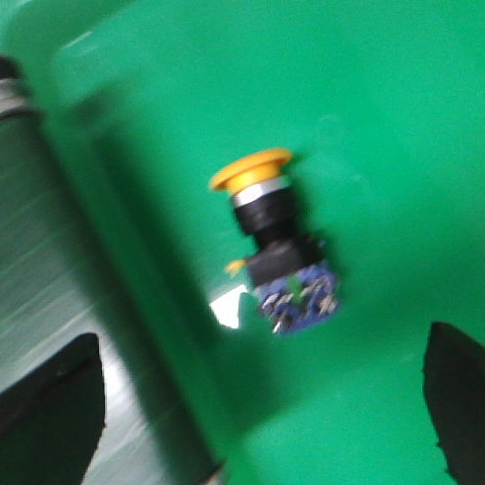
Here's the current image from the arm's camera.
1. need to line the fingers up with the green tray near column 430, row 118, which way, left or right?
right
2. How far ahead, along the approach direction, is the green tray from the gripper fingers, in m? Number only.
0.147
